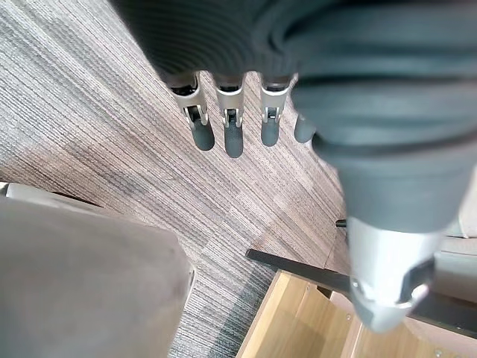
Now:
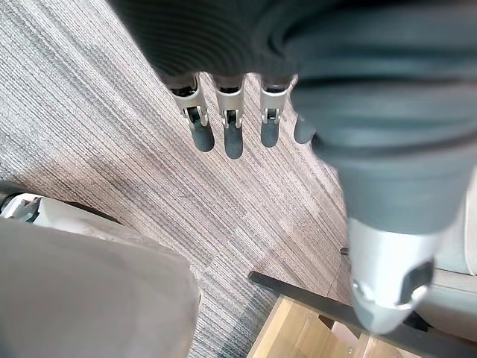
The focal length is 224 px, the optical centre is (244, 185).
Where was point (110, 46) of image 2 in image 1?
[75, 18]
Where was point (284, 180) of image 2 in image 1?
[276, 156]
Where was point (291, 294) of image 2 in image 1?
[289, 268]
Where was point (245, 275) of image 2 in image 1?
[242, 253]
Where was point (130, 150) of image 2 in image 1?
[109, 133]
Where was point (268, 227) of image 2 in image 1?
[263, 204]
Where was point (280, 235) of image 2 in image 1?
[275, 212]
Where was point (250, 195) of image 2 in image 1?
[241, 173]
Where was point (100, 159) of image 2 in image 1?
[77, 144]
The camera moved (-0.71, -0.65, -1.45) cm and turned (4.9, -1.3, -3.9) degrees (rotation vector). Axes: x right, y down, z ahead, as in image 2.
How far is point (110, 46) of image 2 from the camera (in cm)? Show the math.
In image 1: (75, 18)
Lens distortion: small
Without the rotation = (75, 18) rotated by (-4.9, 1.3, 3.9) degrees = (102, 38)
Disparity in x = 102 − 110 = -8 px, too small to triangulate
Depth by eye ≈ 39.2 cm
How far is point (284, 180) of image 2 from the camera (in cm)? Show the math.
In image 1: (276, 156)
Lens distortion: small
Without the rotation = (276, 156) rotated by (-4.9, 1.3, 3.9) degrees = (282, 178)
Disparity in x = 282 − 284 = -2 px, too small to triangulate
Depth by eye ≈ 59.6 cm
